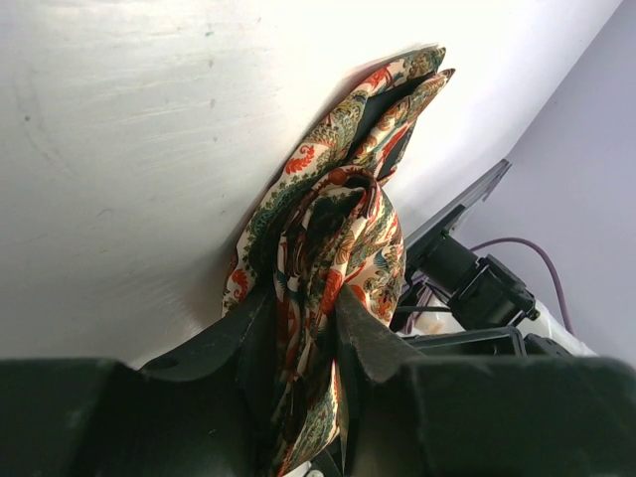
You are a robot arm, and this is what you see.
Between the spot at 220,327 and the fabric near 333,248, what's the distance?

Around 0.045m.

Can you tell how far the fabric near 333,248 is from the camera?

Around 0.125m.

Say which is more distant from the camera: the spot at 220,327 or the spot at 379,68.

The spot at 379,68.

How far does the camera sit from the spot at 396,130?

Around 0.142m.

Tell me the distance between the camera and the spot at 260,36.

Around 0.074m.

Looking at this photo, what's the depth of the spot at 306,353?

Around 0.123m.

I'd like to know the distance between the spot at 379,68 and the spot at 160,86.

Around 0.076m.

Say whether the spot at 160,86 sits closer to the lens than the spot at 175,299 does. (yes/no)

Yes.

